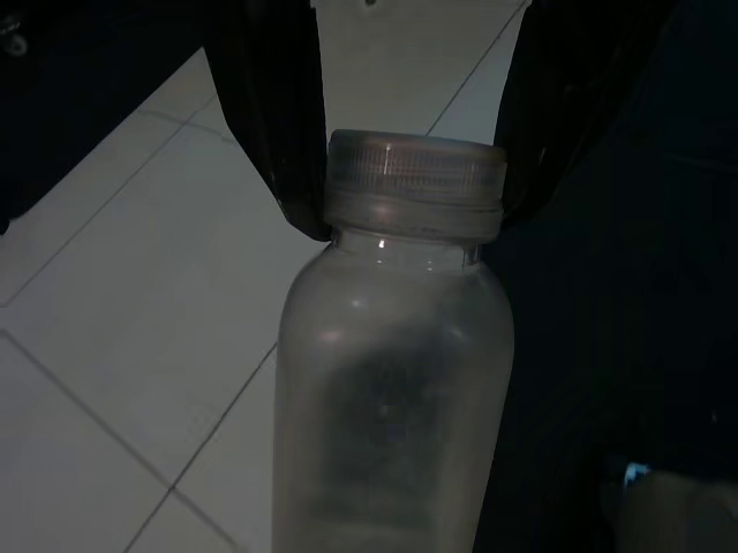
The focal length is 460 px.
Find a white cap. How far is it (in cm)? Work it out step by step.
Position in the image: (404, 184)
Edges: (327, 178), (500, 194)
Size in pixels = √((500 - 327)² + (194 - 178)²) = 174 px
Real size ≈ 3.2 cm
Distance from the camera = focal length · real size / size in pixels = 460 · 3.2 / 174 = 8.5 cm
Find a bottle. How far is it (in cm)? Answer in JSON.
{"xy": [383, 471], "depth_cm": 10.5}
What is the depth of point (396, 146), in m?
0.08
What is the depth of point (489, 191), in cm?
8.1
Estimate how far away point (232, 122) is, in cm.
7.2
